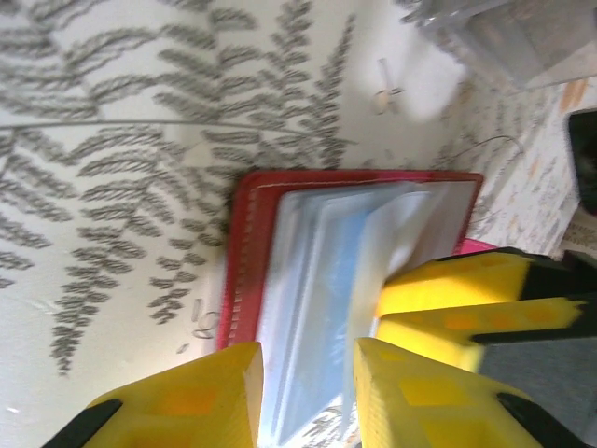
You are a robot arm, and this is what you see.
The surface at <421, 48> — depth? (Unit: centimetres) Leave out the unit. 12.6
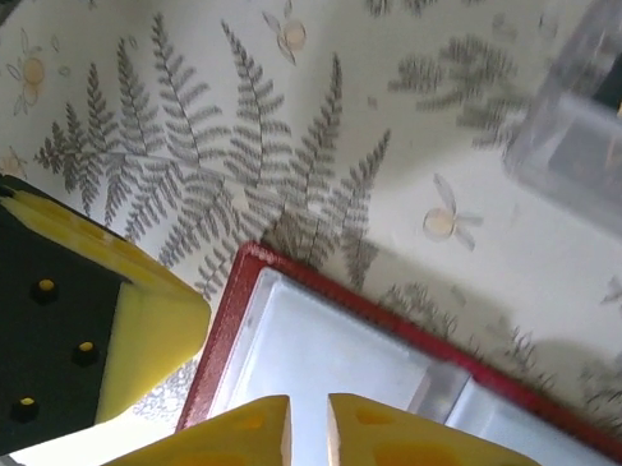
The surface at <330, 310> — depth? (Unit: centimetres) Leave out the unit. 15.4
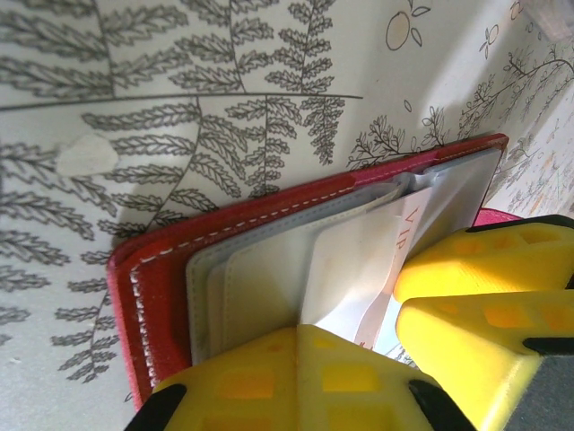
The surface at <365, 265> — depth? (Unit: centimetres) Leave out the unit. 10.6
